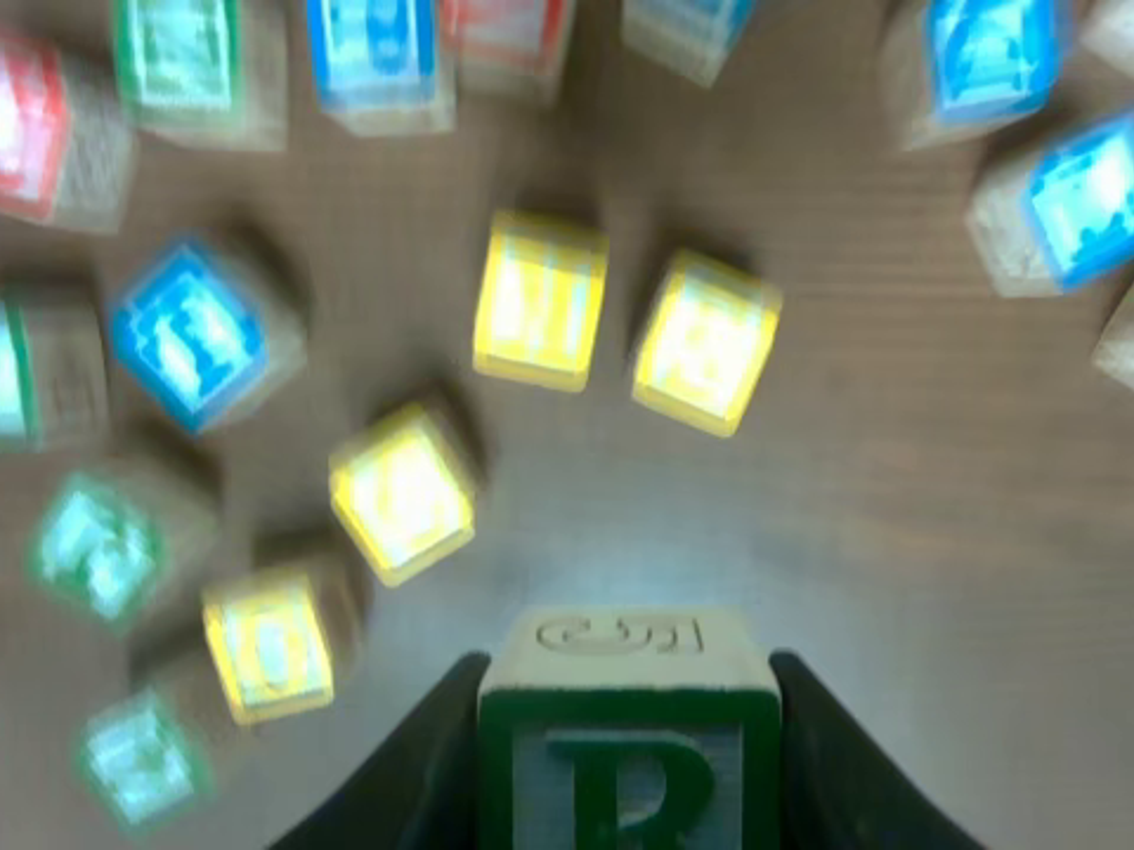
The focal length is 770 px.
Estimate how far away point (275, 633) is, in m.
0.20
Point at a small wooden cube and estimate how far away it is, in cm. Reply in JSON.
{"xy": [402, 475], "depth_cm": 20.1}
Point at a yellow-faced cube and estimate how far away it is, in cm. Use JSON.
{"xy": [707, 343], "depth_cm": 19.8}
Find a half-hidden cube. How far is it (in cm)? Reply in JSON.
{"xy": [627, 692], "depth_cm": 7.2}
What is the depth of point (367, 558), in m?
0.23
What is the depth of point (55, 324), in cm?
20.4
